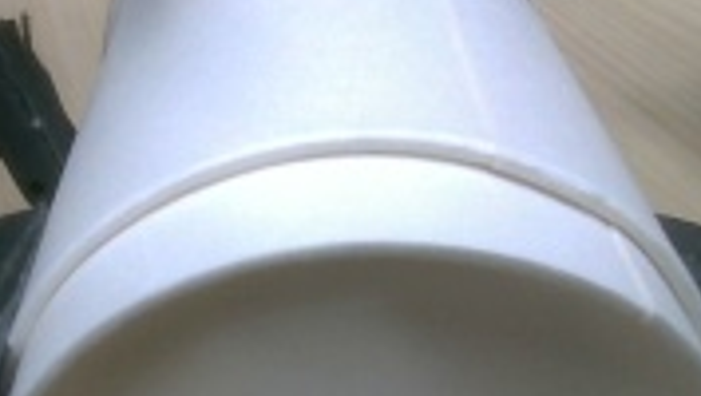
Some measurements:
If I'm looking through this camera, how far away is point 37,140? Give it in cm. 14
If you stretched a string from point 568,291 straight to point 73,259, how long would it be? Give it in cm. 4
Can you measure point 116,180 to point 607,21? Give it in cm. 31
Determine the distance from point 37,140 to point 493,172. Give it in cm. 10
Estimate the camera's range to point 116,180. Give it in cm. 7
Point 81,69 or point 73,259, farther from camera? point 81,69
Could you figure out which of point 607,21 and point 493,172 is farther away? point 607,21
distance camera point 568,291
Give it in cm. 6
